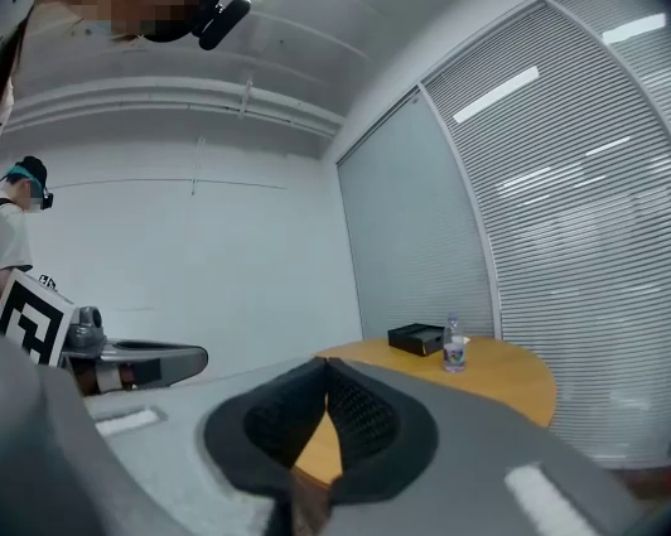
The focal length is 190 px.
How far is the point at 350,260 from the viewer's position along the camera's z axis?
178.3 cm

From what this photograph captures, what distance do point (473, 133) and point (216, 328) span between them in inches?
86.83

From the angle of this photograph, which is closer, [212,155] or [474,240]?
[474,240]

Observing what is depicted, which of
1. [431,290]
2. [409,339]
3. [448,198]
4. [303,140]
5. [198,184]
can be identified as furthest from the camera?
[303,140]

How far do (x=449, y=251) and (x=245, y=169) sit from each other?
6.378 ft

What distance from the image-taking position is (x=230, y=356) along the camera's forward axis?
1.326 m

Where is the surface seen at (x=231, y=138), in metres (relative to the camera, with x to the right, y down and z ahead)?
(-1.125, -1.416, 1.644)

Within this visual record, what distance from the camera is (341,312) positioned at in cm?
186.2

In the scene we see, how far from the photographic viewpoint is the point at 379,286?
1528mm

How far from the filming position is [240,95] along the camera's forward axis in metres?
1.181

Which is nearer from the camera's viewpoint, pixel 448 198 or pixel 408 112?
pixel 448 198

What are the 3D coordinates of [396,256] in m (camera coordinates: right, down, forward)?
(0.452, -0.083, 1.365)

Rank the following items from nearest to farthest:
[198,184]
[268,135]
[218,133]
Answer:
[198,184] < [218,133] < [268,135]

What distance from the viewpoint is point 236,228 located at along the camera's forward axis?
1544mm

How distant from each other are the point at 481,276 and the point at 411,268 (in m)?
0.460

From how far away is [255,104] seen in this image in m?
1.340

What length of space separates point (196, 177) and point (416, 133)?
190.9 centimetres

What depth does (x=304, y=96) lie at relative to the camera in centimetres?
193.2

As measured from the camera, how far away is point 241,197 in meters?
1.614

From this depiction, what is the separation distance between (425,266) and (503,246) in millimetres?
485

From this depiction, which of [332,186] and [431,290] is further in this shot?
[332,186]

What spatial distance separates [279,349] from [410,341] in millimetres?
1162

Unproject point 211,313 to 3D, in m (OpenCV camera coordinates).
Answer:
(-0.984, 0.368, 1.319)
